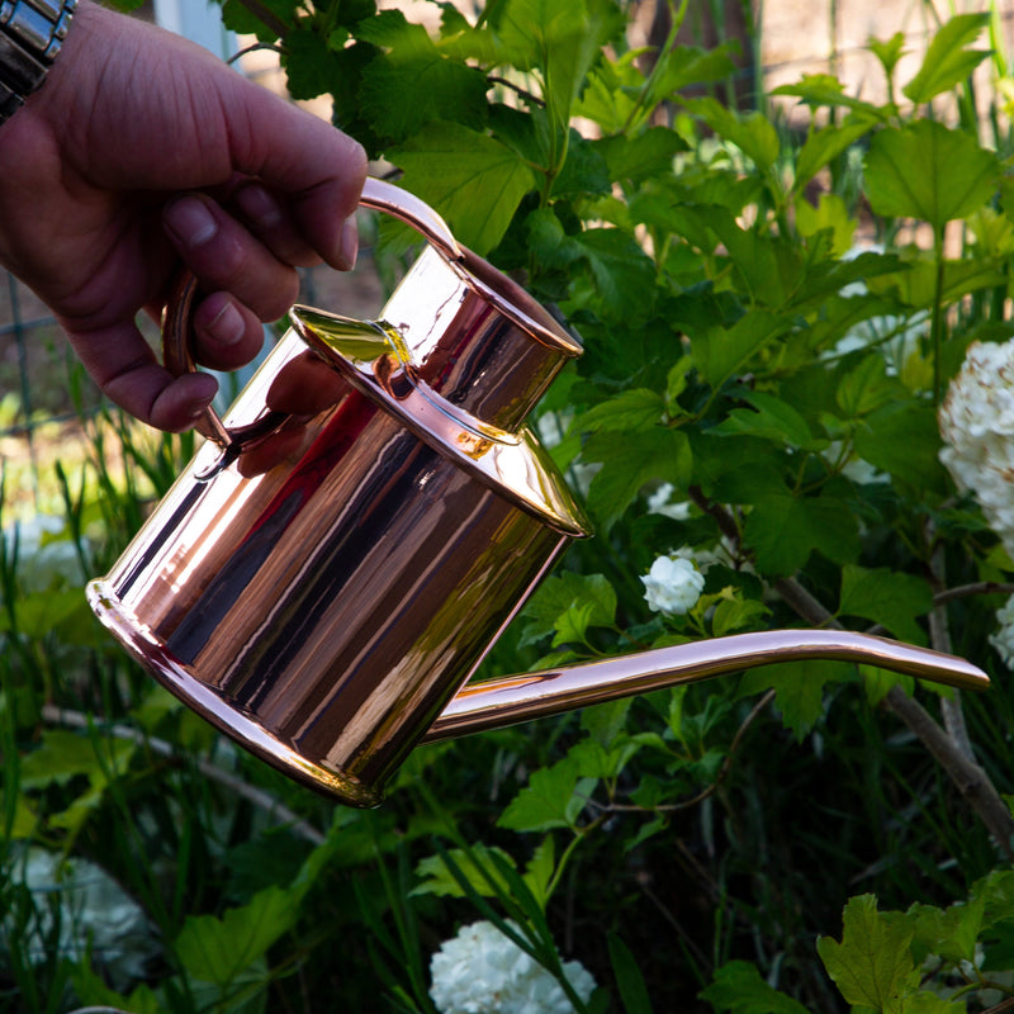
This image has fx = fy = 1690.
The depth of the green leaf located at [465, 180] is 54.2 centimeters.
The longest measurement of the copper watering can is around 23.6 centimeters.
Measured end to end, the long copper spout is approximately 15.4 centimeters.
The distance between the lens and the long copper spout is 47.2 centimeters.
